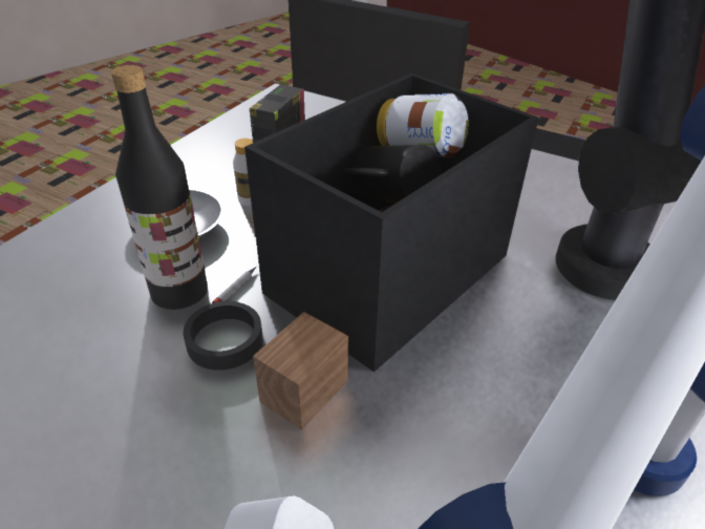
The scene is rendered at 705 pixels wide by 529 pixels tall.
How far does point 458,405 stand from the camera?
0.644 metres

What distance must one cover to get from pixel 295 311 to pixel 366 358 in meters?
0.122

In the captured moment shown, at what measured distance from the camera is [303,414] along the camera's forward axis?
60.5 centimetres

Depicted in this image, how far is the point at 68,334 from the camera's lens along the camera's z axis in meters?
0.720

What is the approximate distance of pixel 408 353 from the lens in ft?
2.304

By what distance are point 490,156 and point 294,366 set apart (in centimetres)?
32.0

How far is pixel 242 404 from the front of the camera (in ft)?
2.106

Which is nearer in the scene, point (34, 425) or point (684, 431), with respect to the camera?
point (684, 431)

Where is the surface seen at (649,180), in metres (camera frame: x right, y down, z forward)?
(0.346, -0.098, 0.665)

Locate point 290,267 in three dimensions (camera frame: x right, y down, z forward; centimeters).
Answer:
(-7.5, 0.3, 69.7)

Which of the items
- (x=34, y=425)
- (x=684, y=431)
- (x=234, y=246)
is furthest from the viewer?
(x=234, y=246)

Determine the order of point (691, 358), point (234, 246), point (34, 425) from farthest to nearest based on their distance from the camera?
1. point (234, 246)
2. point (34, 425)
3. point (691, 358)

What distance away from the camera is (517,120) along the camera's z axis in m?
0.723

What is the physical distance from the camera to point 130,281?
79.6 cm

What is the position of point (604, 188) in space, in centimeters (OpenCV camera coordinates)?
(31.4, -9.5, 71.2)

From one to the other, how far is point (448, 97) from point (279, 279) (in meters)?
0.310

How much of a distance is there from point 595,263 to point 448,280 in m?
0.220

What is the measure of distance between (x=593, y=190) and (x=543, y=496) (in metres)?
0.563

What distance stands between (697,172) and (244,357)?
50.8 centimetres

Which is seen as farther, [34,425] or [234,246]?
[234,246]

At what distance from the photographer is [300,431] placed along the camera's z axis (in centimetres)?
61.6

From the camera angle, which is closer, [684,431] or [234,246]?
[684,431]

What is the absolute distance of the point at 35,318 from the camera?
74.0cm
